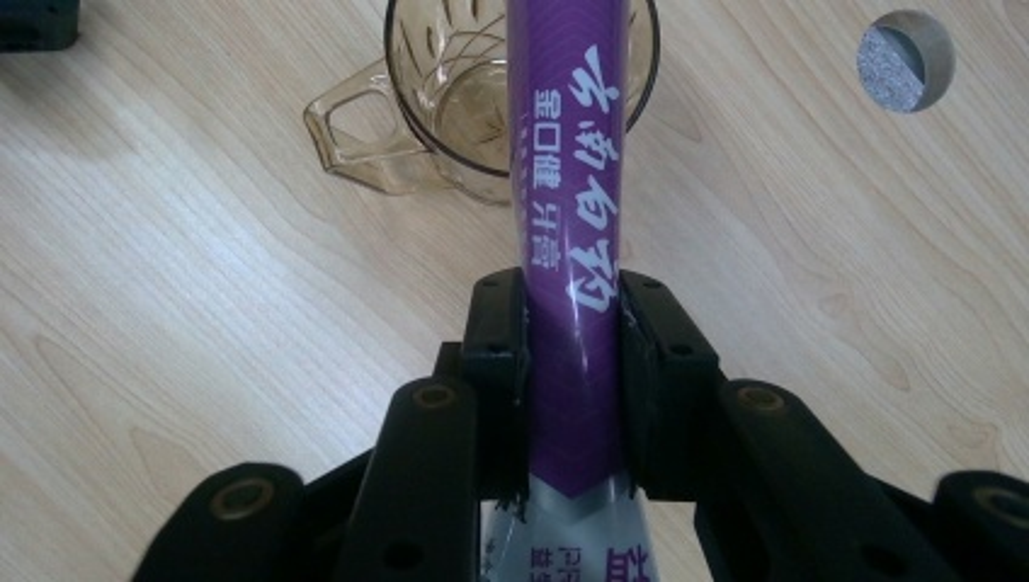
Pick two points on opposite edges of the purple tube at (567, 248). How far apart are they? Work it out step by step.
Physical size ≈ 1.6 cm
Opposite edges: (522, 248), (617, 248)
Apparent size = 617 − 522 = 95 px
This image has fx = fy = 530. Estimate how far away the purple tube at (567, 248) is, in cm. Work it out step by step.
Depth = focal length × physical size ÷ apparent size = 530 × 1.6 ÷ 95 = 8.9 cm
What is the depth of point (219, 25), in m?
0.236
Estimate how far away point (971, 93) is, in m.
0.259
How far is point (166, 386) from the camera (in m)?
0.240
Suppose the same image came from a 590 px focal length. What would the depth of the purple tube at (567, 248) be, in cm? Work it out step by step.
Depth = focal length × physical size ÷ apparent size = 590 × 1.6 ÷ 95 = 9.9 cm
